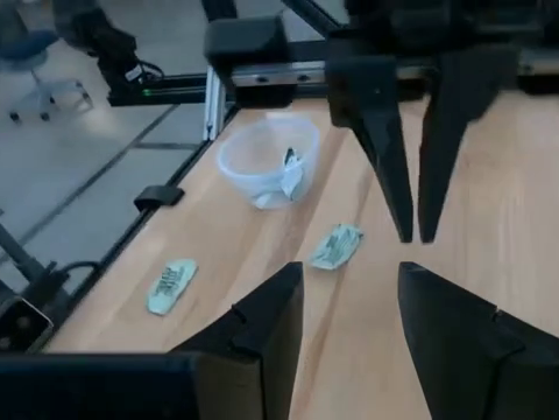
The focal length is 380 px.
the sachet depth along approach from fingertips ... 19.7 cm
